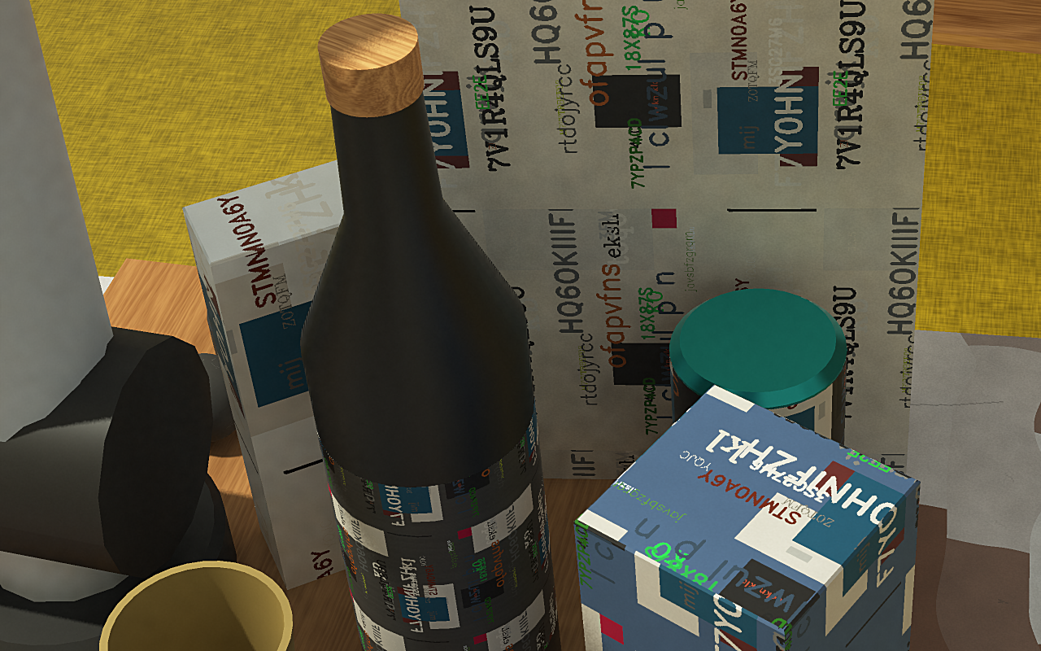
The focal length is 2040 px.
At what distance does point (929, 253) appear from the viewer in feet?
6.332

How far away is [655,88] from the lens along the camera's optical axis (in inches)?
29.30

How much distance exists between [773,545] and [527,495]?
151mm

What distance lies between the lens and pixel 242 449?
0.838 meters

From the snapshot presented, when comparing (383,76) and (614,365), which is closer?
(383,76)

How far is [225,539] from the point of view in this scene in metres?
0.836

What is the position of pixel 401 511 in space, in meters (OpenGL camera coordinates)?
(-0.040, -0.063, -0.687)

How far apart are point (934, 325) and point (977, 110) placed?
1.108ft

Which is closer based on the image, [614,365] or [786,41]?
[786,41]

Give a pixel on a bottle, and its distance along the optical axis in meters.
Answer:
[421, 382], 0.652 meters

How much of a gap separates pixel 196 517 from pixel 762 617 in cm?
34.5

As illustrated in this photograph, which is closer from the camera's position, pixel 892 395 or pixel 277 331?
pixel 277 331

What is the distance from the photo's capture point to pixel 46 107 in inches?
27.56

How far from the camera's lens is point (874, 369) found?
825mm

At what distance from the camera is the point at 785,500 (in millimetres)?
587

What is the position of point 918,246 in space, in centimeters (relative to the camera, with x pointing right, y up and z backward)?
(15.2, 3.0, -78.1)

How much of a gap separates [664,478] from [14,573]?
1.052ft

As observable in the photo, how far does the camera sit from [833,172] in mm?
761
